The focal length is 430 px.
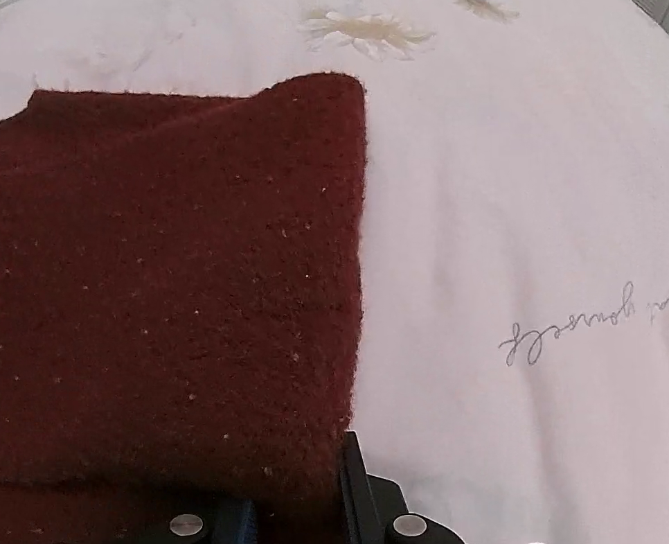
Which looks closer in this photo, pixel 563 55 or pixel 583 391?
pixel 583 391

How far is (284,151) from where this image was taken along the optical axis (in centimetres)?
14.5

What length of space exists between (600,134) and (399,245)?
0.162 meters

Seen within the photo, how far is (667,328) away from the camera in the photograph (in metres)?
0.152

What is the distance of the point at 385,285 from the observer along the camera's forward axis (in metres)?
0.152

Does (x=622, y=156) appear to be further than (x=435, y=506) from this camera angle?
Yes

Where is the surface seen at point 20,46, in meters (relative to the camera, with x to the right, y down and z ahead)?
(-0.256, -0.205, 0.253)

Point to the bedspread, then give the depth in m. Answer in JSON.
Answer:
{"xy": [552, 168], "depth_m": 0.190}

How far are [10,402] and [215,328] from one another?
3.09 inches

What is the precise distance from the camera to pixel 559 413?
5.19 inches

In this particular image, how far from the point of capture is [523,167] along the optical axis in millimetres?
187

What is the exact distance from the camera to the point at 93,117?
174 millimetres

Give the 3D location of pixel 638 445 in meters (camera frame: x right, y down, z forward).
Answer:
(0.121, 0.062, 0.126)

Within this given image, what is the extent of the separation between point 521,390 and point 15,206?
215mm

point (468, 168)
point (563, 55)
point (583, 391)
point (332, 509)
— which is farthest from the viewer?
point (563, 55)

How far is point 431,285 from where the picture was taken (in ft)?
0.503

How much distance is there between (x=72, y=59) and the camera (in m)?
0.230

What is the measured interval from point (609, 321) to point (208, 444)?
15.8cm
